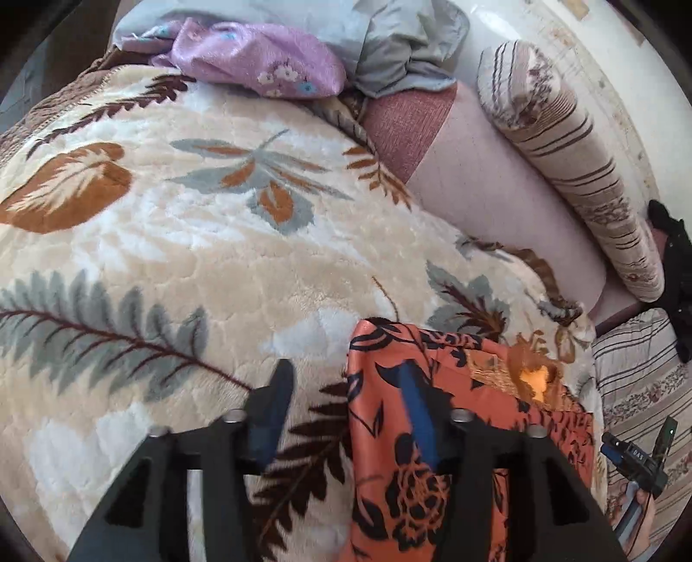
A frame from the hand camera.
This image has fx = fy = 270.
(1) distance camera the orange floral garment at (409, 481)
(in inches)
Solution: about 4.6 inches
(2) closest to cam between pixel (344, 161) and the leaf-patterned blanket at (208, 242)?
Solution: the leaf-patterned blanket at (208, 242)
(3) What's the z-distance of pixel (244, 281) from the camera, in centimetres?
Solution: about 14.9 centimetres
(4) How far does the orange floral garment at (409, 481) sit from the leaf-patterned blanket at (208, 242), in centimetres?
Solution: about 18.5 centimetres
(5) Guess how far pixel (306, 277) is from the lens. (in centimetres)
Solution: about 17.2 centimetres
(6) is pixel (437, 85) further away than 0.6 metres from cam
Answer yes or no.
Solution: no
